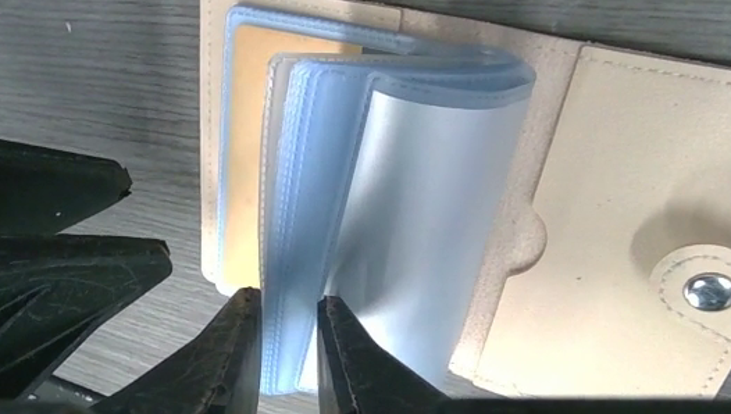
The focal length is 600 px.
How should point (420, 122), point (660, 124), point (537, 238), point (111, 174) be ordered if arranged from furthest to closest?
point (111, 174), point (537, 238), point (660, 124), point (420, 122)

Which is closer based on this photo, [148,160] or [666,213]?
[666,213]

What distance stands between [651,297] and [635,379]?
1.06 inches

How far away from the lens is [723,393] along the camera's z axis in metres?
0.170

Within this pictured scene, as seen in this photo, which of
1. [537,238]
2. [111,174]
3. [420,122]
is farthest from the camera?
[111,174]

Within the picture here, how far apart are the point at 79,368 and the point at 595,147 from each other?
24.6cm

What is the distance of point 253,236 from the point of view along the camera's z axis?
0.638 ft

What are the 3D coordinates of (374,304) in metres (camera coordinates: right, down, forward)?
(0.002, 0.023, 0.142)

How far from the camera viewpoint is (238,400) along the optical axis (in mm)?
112

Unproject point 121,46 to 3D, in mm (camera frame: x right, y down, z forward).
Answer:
(-80, -53, 192)

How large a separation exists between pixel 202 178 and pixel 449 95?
4.14 inches

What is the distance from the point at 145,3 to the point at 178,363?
5.13 inches

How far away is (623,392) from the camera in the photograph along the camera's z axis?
178mm

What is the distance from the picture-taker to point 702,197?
5.99 inches

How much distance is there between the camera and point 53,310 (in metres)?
0.155

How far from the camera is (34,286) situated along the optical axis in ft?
0.482

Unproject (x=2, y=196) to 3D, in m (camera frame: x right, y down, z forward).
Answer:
(-0.110, -0.003, 0.171)

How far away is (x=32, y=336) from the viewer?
0.509 ft

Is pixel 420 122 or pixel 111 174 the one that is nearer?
pixel 420 122

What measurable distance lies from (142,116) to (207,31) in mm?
45

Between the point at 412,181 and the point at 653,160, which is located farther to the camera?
the point at 653,160

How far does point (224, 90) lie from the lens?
175 mm
